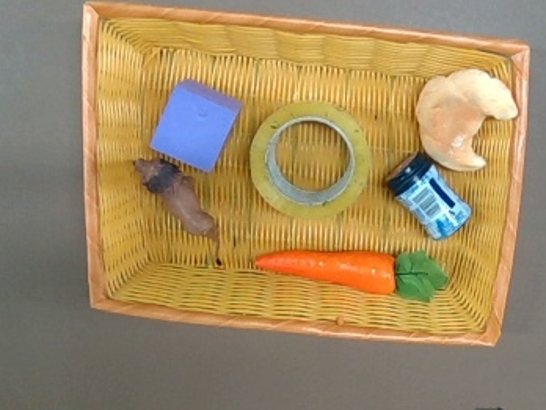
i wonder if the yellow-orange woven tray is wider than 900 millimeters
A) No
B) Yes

A)

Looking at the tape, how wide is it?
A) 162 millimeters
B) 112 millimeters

B)

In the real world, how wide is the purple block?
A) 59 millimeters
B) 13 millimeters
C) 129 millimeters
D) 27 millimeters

A)

